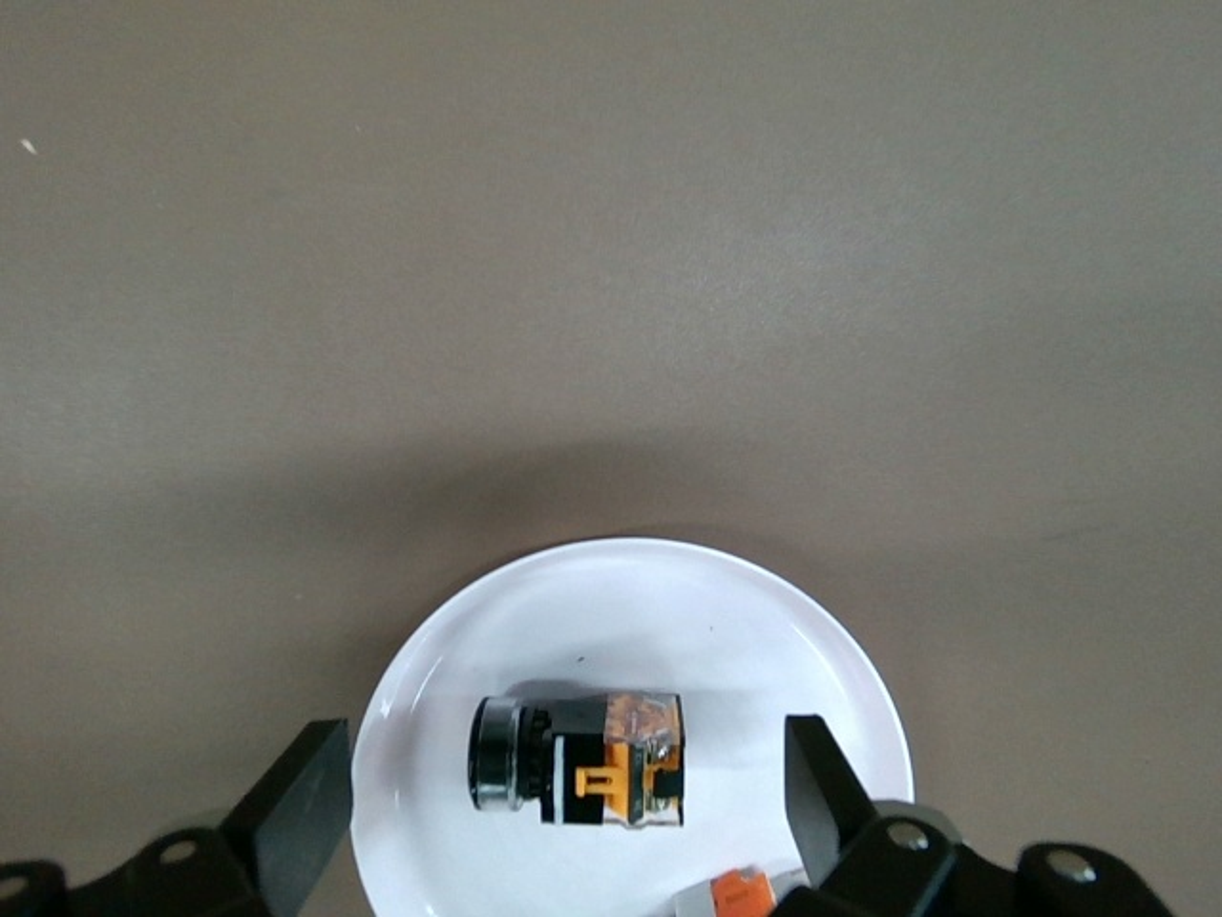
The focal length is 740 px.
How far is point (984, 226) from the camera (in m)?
0.239
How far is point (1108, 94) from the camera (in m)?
0.235
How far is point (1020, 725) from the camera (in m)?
0.256
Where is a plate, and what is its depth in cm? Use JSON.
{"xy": [579, 619], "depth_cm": 24.9}
